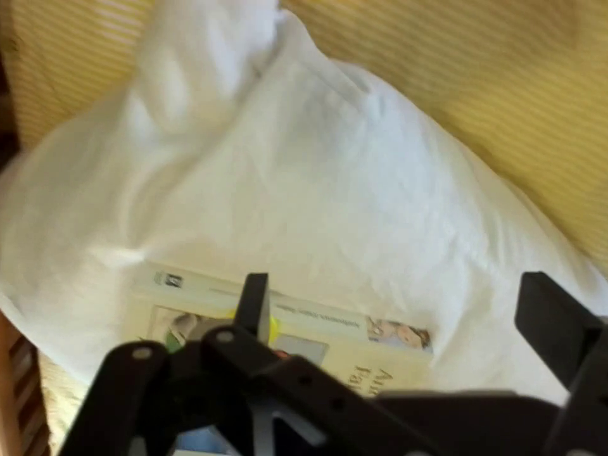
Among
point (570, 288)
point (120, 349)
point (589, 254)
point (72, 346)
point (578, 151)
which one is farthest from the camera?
point (589, 254)

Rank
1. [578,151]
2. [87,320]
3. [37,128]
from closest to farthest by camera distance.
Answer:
[87,320]
[578,151]
[37,128]

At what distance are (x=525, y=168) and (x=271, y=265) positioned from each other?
27.4cm

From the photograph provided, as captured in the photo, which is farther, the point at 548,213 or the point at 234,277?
the point at 548,213

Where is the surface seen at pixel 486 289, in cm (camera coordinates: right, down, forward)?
(13.4, 4.5, 33.9)

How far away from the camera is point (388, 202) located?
29.1 centimetres

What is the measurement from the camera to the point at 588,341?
0.397ft

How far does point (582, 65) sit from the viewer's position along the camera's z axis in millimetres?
362

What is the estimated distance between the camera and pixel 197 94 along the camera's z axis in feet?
0.87

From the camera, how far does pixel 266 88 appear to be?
10.52 inches

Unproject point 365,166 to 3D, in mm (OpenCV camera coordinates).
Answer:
(37, -37, 281)

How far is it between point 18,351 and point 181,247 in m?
0.54

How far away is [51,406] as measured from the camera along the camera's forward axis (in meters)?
0.69

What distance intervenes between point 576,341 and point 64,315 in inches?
12.18

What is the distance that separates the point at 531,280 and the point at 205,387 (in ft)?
0.35

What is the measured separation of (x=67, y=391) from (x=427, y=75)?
628mm

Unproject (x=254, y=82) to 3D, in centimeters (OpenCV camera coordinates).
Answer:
(-2.9, -8.5, 27.2)

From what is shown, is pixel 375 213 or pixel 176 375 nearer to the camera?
pixel 176 375

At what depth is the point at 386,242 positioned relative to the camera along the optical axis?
294mm

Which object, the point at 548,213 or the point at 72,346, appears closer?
the point at 72,346

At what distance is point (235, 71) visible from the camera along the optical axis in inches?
10.57

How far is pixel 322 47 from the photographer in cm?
38.2

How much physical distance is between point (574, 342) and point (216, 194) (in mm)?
188
